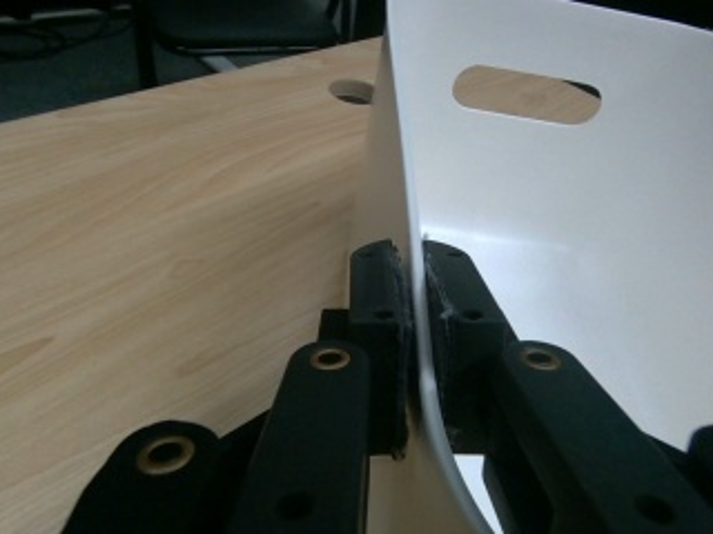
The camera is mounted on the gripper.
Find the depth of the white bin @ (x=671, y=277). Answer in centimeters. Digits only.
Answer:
25.8
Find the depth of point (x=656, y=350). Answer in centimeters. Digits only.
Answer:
25.2
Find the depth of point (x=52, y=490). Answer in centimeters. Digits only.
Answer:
18.6
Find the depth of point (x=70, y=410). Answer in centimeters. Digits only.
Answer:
20.8
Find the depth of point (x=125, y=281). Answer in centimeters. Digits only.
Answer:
26.0
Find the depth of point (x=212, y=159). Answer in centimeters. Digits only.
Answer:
34.9
